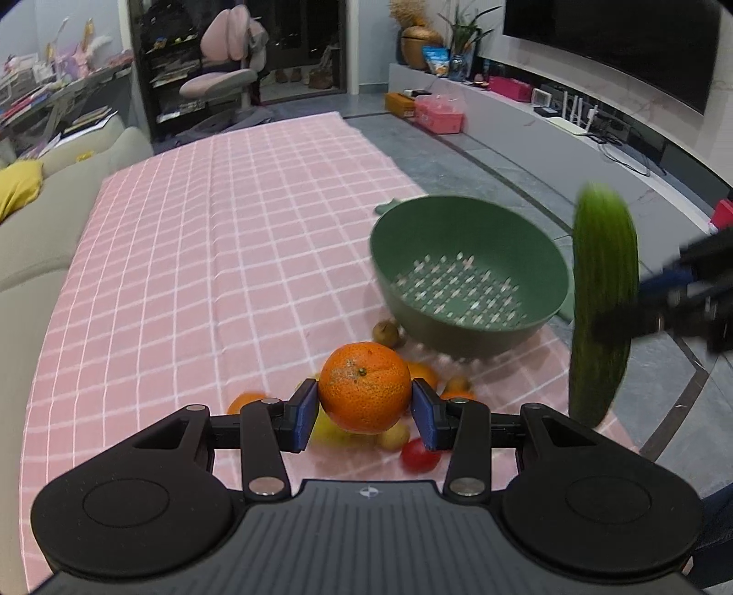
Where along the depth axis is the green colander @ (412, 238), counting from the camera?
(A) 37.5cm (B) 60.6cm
(A)
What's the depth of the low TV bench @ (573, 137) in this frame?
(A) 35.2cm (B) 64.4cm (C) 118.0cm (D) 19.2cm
(C)
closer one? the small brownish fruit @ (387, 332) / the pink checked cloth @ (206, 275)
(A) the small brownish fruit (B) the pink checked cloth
(A)
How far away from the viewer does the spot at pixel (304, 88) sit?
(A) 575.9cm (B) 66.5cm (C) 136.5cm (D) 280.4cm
(D)
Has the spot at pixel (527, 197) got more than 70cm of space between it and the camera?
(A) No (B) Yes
(B)
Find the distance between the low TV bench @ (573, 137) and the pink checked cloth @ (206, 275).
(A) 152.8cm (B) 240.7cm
(A)
